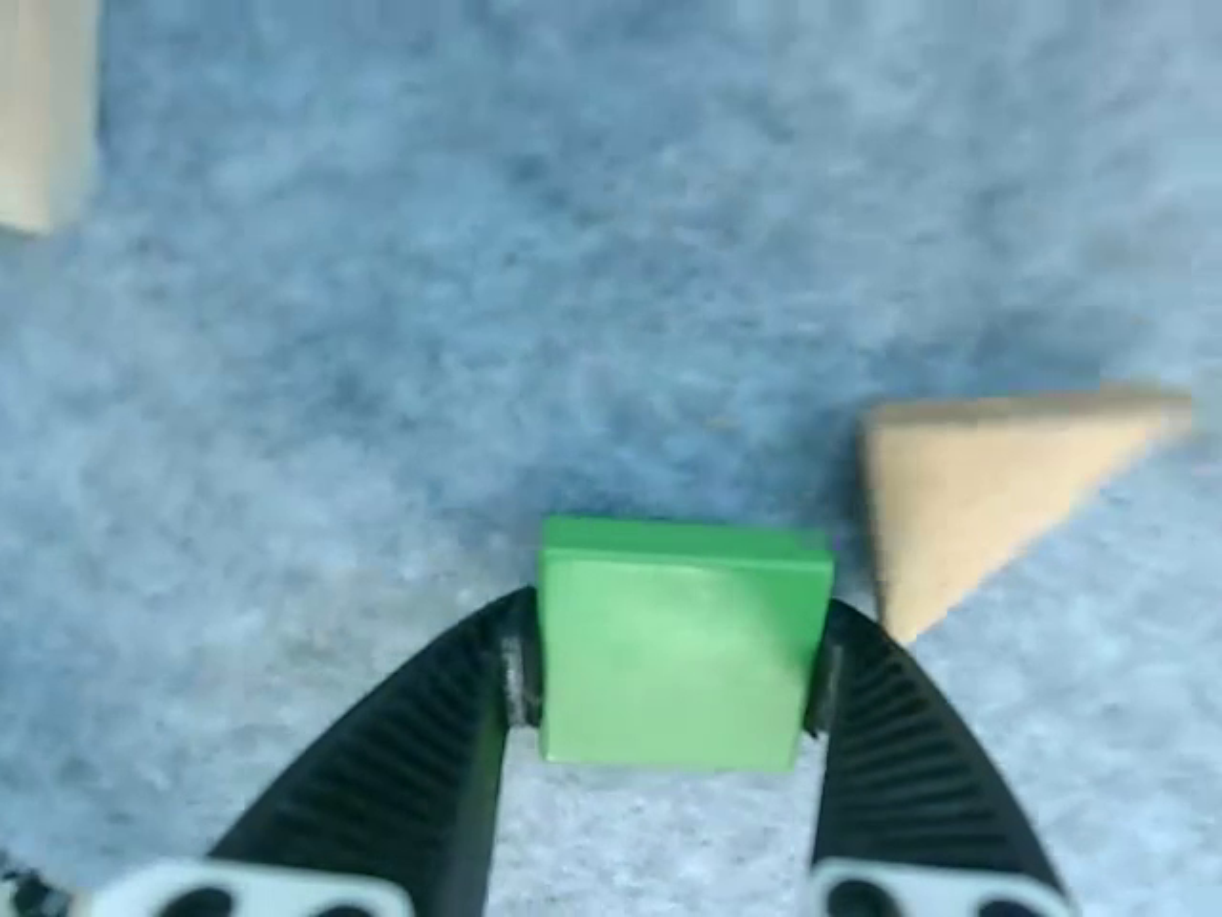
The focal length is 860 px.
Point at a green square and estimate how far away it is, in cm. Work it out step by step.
Pixel: (684, 642)
Opposite edges: (541, 637), (815, 654)
Span in pixels = √((815 - 541)² + (654 - 637)²) = 275 px
True span ≈ 3.5 cm
Depth = focal length × true span / span in pixels = 860 × 3.5 / 275 = 10.9 cm
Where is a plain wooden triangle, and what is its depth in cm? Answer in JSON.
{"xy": [982, 490], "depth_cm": 10.9}
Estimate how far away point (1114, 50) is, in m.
0.091
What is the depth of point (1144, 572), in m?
0.119
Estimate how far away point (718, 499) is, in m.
0.118
